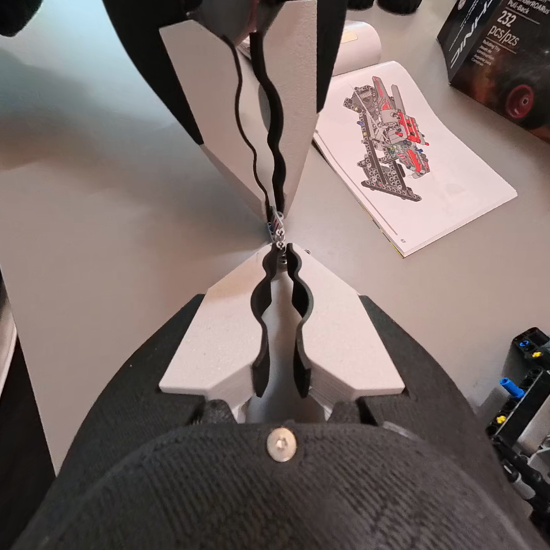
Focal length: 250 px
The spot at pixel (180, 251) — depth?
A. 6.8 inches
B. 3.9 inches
A
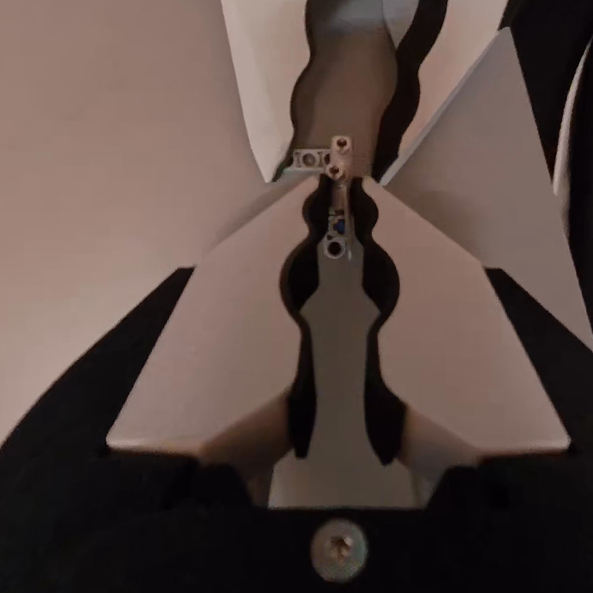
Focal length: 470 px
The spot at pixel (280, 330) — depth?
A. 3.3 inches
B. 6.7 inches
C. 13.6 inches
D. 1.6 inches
A
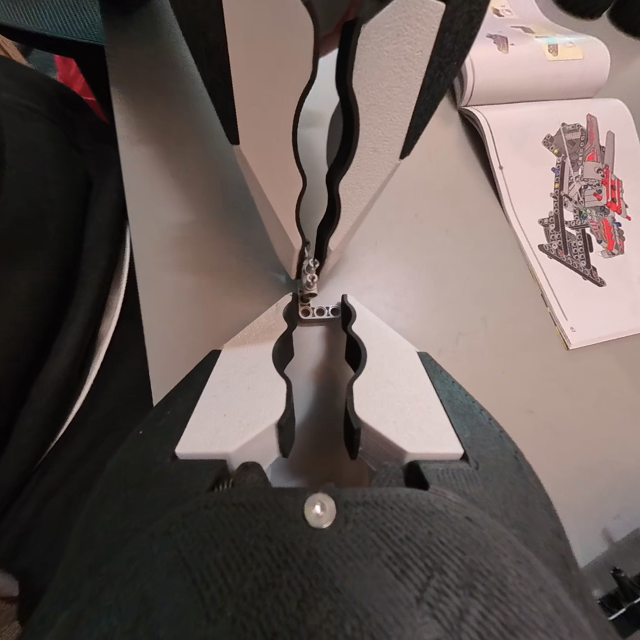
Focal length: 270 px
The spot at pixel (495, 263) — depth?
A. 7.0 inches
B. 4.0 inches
A
